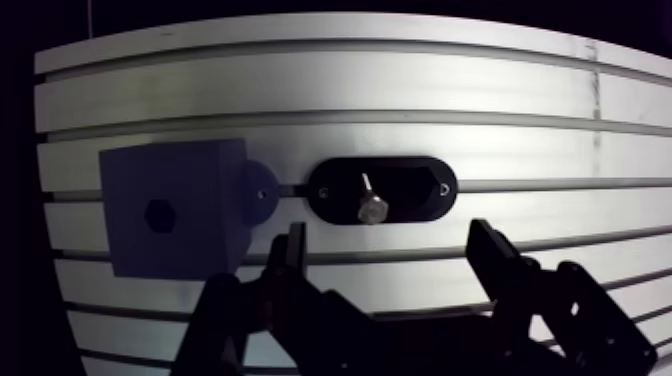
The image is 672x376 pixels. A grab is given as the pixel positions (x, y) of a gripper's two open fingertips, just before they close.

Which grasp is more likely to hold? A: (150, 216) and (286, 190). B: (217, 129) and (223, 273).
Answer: B

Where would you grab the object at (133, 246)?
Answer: [[200, 131], [216, 273]]

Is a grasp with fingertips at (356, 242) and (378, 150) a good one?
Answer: Yes

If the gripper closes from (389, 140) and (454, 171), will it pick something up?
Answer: No

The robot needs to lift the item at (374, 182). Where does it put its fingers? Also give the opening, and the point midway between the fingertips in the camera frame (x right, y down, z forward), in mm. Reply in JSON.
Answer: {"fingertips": [[359, 144], [398, 236]], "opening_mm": 66, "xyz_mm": [37, 0, 242]}

